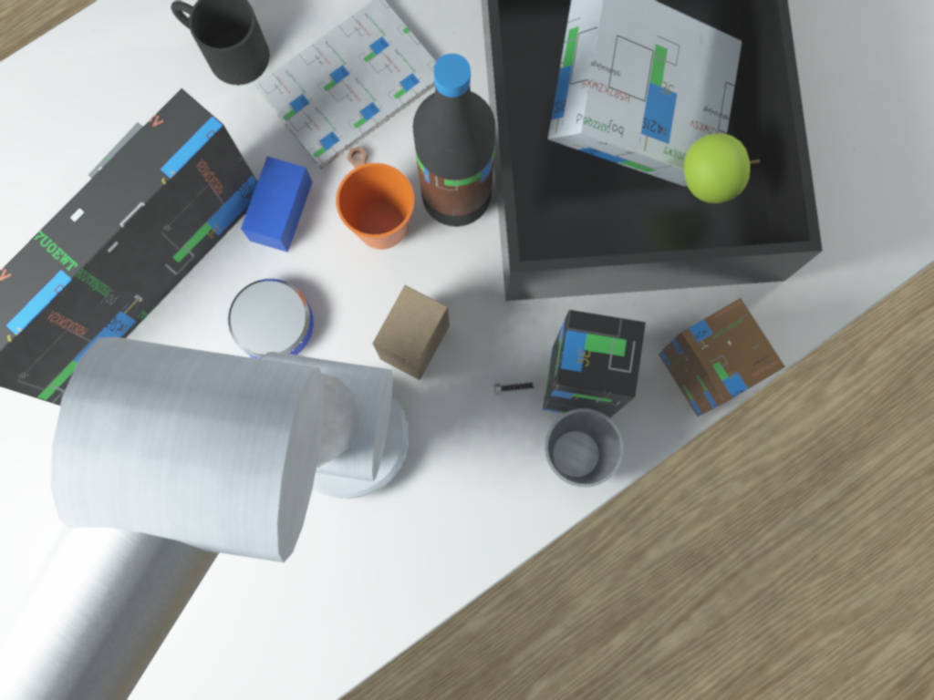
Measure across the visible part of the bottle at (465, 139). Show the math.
Real size ≈ 7.2 cm
Opposite edges: (414, 139), (494, 139)
Apparent size = 494 − 414 = 80 px
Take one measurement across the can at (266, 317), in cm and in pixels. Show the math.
Real size ≈ 8.7 cm
Opposite edges: (228, 322), (312, 313)
Apparent size = √((312 − 228)² + (322 − 313)²) = 84 px
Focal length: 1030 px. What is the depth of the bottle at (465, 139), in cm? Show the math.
Depth = focal length × real size ÷ apparent size = 1030 × 7.2 ÷ 80 = 92.7 cm
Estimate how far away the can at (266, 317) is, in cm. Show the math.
Depth = focal length × real size ÷ apparent size = 1030 × 8.7 ÷ 84 = 106.7 cm
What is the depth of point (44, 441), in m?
1.077
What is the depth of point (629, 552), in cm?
189.7
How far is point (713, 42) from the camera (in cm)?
106.3
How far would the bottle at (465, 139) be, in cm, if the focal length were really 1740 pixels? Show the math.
Depth = focal length × real size ÷ apparent size = 1740 × 7.2 ÷ 80 = 156.6 cm
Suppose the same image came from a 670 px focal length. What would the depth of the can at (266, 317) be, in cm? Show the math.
Depth = focal length × real size ÷ apparent size = 670 × 8.7 ÷ 84 = 69.4 cm
